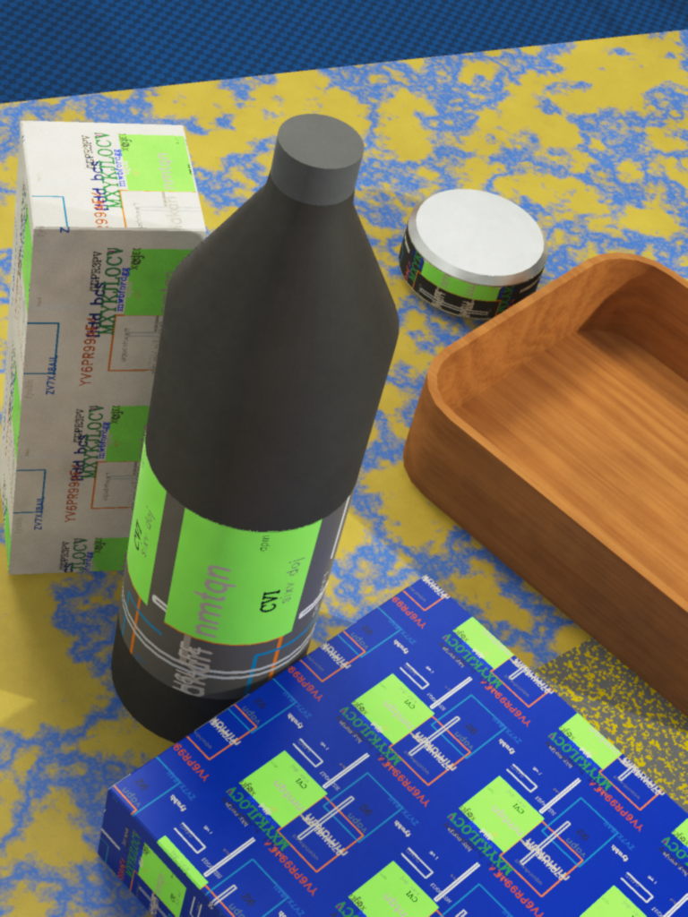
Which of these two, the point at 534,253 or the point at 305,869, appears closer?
the point at 305,869

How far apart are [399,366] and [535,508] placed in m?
0.158

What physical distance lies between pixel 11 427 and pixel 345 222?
254 mm

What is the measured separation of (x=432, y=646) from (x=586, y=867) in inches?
4.79

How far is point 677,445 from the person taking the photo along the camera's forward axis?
97.1 centimetres

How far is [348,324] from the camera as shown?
0.617 meters

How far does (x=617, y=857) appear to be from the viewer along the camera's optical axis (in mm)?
724

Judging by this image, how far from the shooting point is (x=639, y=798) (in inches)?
29.36

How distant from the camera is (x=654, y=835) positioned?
2.409 ft

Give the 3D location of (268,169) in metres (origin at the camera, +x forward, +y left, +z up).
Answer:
(1.076, 0.047, 0.179)

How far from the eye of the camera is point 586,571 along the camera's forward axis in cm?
85.0

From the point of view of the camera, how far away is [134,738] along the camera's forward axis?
2.565ft

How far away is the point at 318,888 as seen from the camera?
68.8 cm

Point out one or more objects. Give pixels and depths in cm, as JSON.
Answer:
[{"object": "bottle", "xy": [253, 437], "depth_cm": 63.5}]

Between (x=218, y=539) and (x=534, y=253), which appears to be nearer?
(x=218, y=539)

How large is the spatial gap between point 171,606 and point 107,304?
12.8cm

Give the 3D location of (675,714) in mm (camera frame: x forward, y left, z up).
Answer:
(846, -162, -125)

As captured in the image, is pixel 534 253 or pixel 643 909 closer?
pixel 643 909
